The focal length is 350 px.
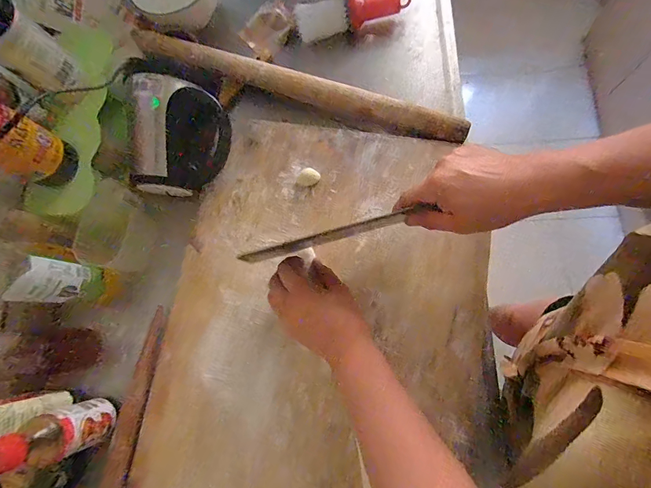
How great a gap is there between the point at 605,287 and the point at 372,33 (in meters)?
0.462

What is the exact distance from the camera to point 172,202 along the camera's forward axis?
484 millimetres

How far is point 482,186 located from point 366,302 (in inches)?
7.71

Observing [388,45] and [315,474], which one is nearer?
[315,474]

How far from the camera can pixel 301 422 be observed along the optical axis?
408 millimetres

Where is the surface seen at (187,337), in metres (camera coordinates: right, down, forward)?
(-0.172, 0.117, 0.449)

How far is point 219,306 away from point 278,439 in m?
0.173

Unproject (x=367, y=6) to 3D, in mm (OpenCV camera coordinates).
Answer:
(63, -350, 522)

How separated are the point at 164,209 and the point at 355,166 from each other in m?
0.262

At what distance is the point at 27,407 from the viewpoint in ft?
1.298

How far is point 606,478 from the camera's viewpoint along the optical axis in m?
0.175

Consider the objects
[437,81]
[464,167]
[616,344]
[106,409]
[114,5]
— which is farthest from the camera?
[114,5]

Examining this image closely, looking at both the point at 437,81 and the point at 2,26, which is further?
the point at 437,81

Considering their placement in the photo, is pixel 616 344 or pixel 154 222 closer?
pixel 616 344

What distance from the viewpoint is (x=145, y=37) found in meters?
0.526

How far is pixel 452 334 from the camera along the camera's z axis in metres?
0.422

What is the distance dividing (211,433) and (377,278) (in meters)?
0.271

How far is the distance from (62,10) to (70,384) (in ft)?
1.708

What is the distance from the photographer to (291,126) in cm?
49.9

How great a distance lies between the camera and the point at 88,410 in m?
0.423

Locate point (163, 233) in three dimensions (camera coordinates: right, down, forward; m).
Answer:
(-0.214, -0.014, 0.479)

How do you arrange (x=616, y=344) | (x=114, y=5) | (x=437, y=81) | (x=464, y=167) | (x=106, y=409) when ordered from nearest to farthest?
1. (x=616, y=344)
2. (x=464, y=167)
3. (x=106, y=409)
4. (x=437, y=81)
5. (x=114, y=5)

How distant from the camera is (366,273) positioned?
44.4cm
